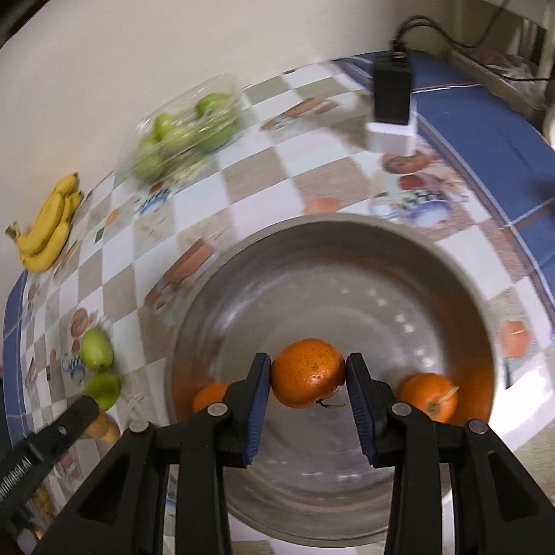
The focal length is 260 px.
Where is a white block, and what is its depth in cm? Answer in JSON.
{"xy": [391, 138], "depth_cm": 21.2}
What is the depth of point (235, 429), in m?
0.072
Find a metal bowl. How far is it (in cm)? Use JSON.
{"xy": [392, 272], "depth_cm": 18.7}
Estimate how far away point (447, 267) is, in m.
0.155
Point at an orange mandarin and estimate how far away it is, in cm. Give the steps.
Pixel: (308, 377)
Edges: (307, 338), (307, 407)
Apparent size = 407 - 338 = 69 px
Physical size ≈ 3.2 cm
Depth = focal length × physical size / apparent size = 260 × 3.2 / 69 = 12.1 cm
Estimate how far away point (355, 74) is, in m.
0.291
